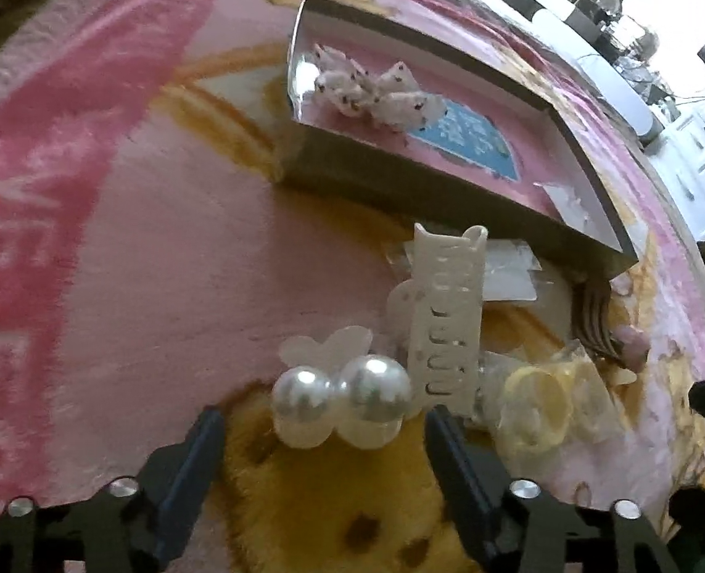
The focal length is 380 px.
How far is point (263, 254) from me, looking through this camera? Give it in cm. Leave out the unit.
16.2
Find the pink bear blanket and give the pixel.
(137, 272)
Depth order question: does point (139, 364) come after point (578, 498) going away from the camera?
nope
